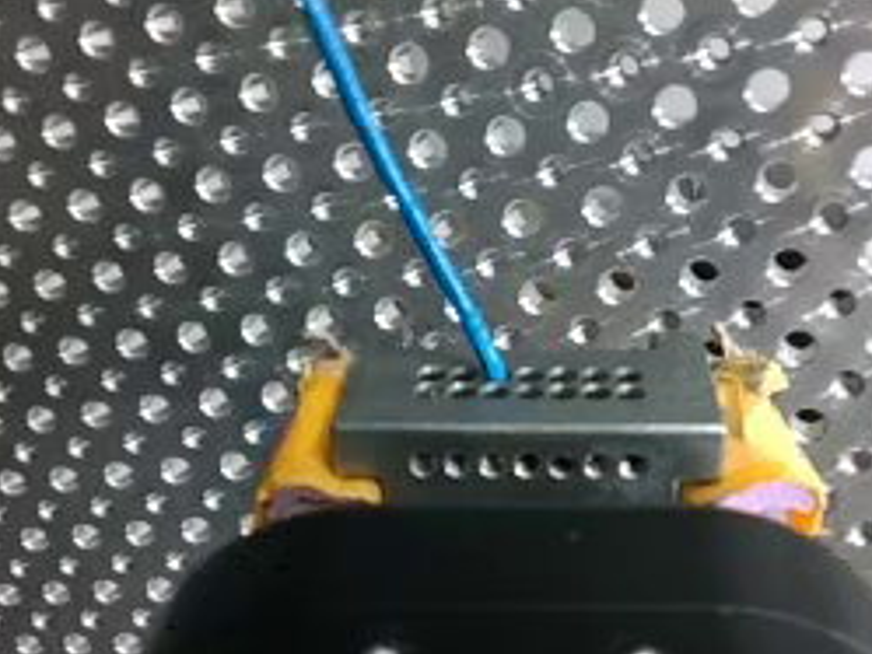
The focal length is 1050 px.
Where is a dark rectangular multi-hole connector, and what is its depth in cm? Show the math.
Pixel: (597, 431)
Edges: (337, 421), (719, 421)
Size in the image = 719 − 337 = 382 px
Physical size ≈ 4.2 cm
Distance = focal length × physical size ÷ size in the image = 1050 × 4.2 ÷ 382 = 11.5 cm
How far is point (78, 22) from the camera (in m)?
0.267
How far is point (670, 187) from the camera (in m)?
0.241
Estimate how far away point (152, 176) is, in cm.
27.7
